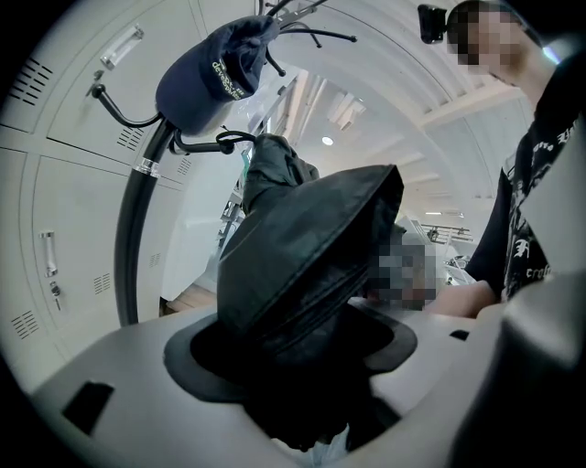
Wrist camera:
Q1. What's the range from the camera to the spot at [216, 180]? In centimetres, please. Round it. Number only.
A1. 74

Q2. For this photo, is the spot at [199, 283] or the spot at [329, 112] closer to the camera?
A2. spot at [199, 283]

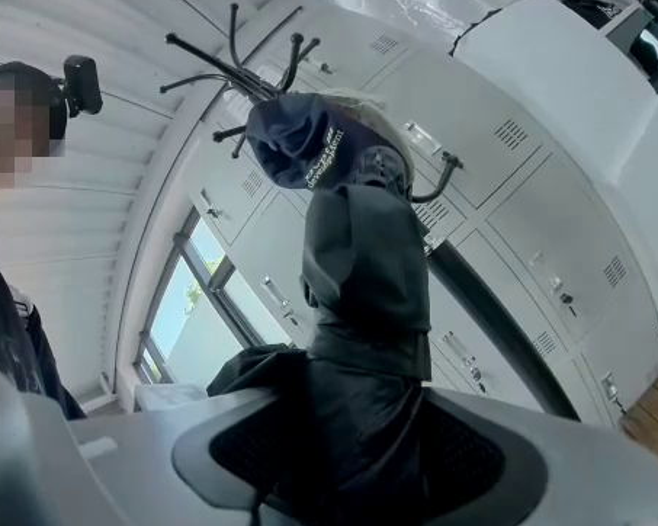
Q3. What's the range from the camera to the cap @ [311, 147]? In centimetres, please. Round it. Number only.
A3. 28

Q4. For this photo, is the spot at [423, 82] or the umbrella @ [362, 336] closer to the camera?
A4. umbrella @ [362, 336]

